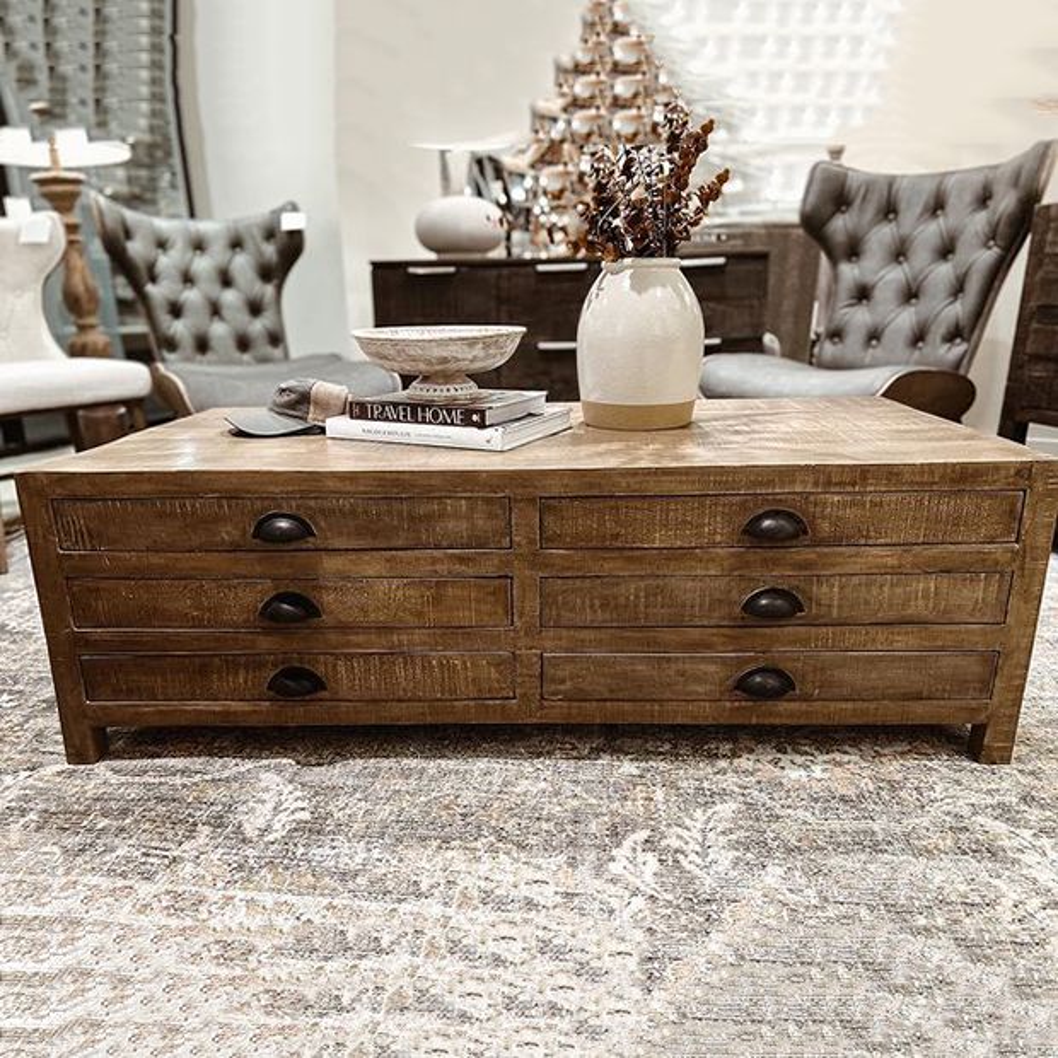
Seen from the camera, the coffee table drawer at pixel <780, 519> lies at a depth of 5.7 feet.
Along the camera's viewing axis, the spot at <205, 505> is 5.8 feet out.
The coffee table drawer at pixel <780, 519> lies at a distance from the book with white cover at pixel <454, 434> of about 1.5 feet.
